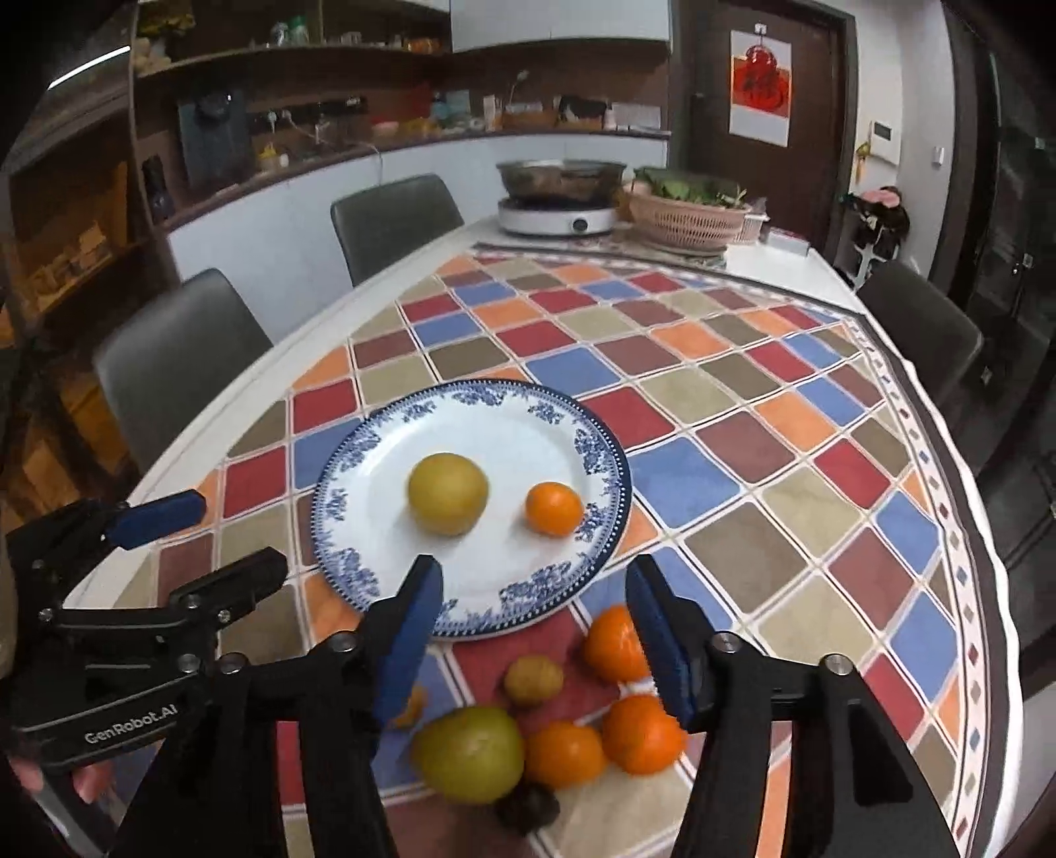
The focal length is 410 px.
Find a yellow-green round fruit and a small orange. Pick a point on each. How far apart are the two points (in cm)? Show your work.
Yellow-green round fruit: at (445, 484), depth ≈ 22.2 cm
Small orange: at (552, 505), depth ≈ 23.2 cm
Offset in the image plane ≈ 6.0 cm
Depth offset = 23.2 − 22.2 = 1.0 cm
Straight-line distance = √(offset in the image plane² + depth offset²) = √(6.0² + 1.0²) = 6.1 cm
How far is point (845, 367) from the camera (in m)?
0.39
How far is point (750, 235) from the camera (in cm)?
74.8
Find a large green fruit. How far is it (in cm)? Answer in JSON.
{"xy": [467, 755], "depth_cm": 12.4}
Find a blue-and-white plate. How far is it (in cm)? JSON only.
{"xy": [526, 436], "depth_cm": 30.8}
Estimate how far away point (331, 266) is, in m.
1.03
